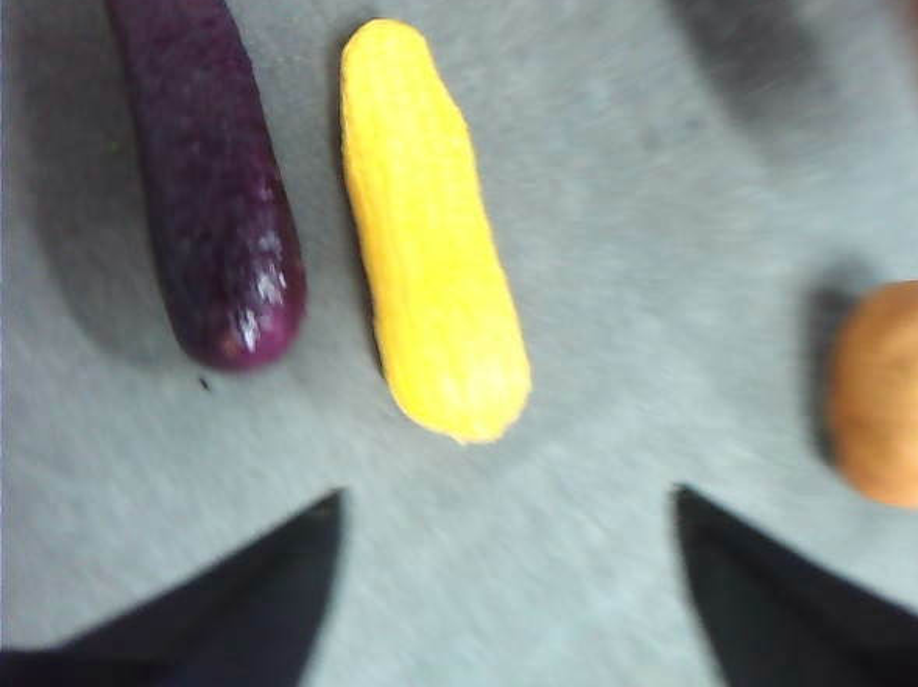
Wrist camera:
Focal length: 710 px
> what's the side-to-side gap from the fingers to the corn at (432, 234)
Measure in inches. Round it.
1 in left.
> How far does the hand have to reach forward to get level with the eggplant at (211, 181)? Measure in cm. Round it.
9 cm.
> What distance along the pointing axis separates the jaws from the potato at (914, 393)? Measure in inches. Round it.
5 in.
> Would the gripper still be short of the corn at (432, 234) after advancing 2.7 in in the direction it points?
Yes.
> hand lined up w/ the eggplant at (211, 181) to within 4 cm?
No.
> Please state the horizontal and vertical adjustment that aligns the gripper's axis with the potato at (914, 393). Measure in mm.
154 mm right and 33 mm down.
